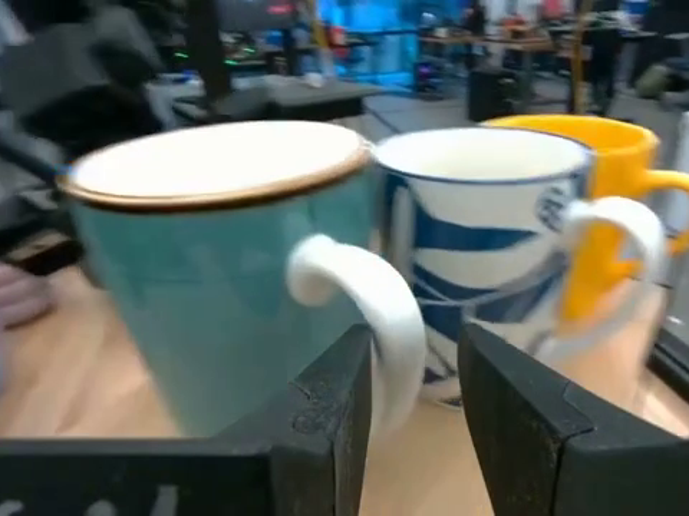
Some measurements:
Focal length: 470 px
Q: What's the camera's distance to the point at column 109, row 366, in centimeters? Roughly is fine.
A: I'd estimate 49 centimeters.
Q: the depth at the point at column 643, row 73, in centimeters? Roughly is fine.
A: The point at column 643, row 73 sits about 456 centimeters away.
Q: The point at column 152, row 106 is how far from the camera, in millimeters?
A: Somewhere near 259 millimeters.
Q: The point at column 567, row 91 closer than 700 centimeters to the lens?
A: yes
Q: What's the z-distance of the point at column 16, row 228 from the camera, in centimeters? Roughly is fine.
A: The camera is 26 centimeters from the point at column 16, row 228.
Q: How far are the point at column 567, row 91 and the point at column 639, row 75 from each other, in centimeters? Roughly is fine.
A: Estimated: 74 centimeters.
